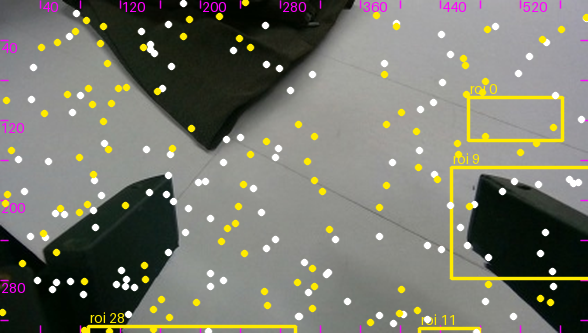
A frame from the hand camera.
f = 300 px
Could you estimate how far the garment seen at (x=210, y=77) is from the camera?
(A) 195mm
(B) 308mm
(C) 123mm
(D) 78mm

(A)

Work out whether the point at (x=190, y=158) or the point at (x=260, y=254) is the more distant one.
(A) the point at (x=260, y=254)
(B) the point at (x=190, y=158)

(B)

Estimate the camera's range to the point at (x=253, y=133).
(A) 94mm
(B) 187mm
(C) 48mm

(B)

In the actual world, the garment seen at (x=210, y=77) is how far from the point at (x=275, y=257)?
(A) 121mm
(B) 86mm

(A)

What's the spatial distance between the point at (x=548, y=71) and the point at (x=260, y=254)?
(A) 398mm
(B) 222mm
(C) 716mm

(B)

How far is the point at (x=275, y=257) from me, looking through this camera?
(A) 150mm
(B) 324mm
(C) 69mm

(A)

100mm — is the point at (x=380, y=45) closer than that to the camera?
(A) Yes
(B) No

(B)

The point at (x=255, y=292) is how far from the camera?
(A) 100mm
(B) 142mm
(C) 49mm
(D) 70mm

(B)

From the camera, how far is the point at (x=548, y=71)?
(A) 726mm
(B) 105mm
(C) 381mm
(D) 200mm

(D)

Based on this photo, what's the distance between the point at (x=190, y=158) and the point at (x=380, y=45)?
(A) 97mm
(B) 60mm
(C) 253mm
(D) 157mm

(D)

